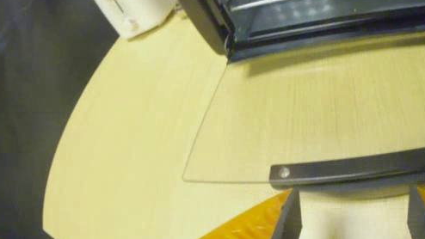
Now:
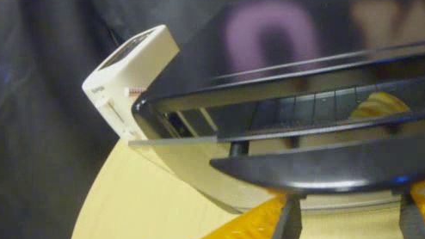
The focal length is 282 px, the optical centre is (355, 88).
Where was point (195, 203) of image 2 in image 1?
[187, 63]
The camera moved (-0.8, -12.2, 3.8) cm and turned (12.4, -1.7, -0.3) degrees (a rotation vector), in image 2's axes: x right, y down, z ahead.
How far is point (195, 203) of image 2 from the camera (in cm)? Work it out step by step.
In image 1: (187, 63)
Lens distortion: too large to triangulate
Depth ≈ 26.1 cm
